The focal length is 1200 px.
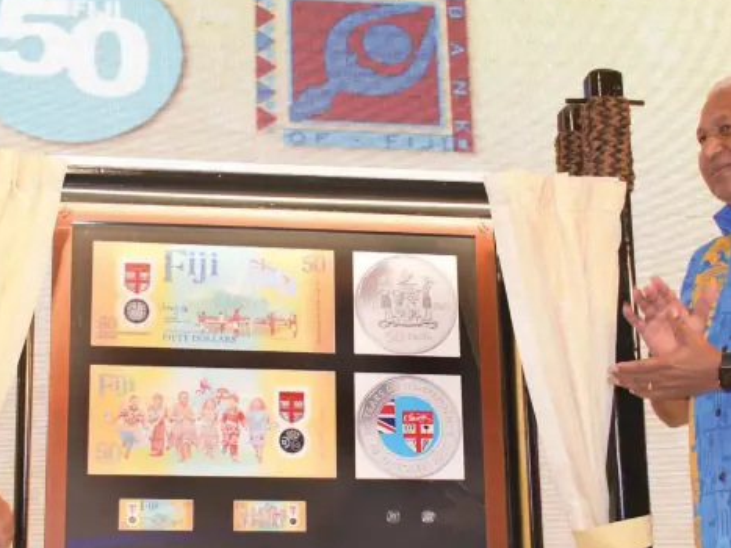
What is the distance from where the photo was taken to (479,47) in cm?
400

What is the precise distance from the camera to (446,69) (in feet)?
12.9

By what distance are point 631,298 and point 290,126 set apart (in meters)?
1.22

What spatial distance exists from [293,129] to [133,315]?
906 millimetres

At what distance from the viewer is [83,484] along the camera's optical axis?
123 inches

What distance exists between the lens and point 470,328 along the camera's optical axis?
3.42m

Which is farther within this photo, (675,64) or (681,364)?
(675,64)

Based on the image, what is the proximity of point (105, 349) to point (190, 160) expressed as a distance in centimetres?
59

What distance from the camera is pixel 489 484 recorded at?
3.33 meters

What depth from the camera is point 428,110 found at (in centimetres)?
389

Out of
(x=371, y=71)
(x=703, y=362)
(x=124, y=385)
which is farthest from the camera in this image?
(x=371, y=71)

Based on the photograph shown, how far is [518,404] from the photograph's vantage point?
132 inches

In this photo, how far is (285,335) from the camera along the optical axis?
3.30 meters

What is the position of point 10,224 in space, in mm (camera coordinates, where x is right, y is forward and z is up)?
(-901, 3012, 125)

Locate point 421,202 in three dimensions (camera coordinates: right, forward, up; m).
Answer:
(0.15, 3.22, 0.19)

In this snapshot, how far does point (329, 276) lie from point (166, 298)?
46 centimetres

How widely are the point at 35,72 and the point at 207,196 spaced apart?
0.92 m

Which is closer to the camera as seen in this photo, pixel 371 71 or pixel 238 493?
pixel 238 493

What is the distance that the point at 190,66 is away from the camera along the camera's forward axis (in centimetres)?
379

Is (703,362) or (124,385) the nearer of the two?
(703,362)

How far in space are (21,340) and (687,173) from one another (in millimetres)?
2266

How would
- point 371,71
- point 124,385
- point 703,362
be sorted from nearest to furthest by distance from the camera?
point 703,362 → point 124,385 → point 371,71

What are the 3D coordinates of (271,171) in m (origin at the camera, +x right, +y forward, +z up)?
(-0.25, 3.14, 0.27)
